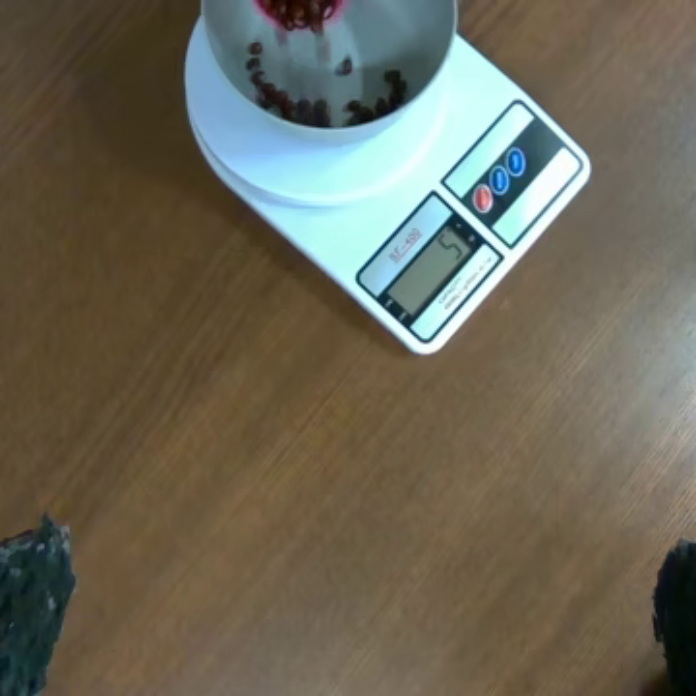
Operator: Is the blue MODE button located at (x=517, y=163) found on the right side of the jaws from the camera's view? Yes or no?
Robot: yes
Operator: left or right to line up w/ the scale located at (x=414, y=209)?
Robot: right
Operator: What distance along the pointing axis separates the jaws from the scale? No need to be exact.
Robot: about 28 cm
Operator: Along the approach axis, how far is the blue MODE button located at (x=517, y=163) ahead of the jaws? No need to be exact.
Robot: about 30 cm
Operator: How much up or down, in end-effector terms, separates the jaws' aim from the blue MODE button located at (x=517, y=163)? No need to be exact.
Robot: 1 cm up
